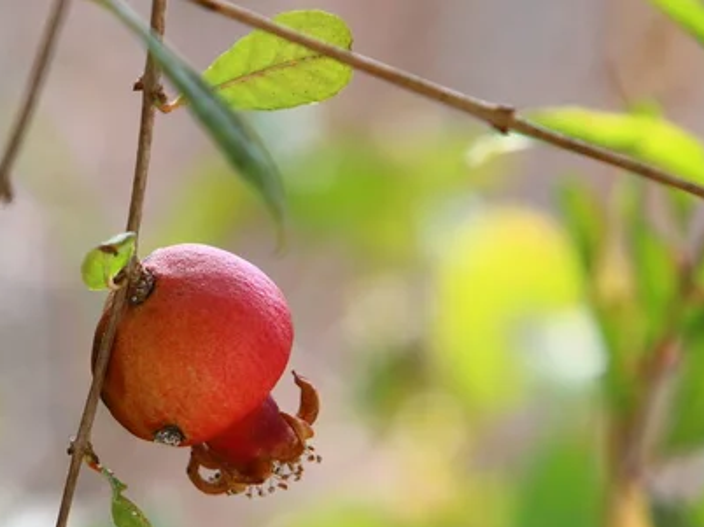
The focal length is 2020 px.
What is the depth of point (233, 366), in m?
0.364
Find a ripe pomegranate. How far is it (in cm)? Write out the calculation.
Position in the image: (209, 370)
Endpoints: (154, 251), (265, 492)
Apparent size = sqrt((265 - 154)^2 + (492 - 251)^2) = 265 px
Physical size ≈ 4.8 cm
Depth = focal length * physical size / apparent size = 2020 * 4.8 / 265 = 36.6 cm
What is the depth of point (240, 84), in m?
0.382
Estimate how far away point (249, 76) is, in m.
0.381
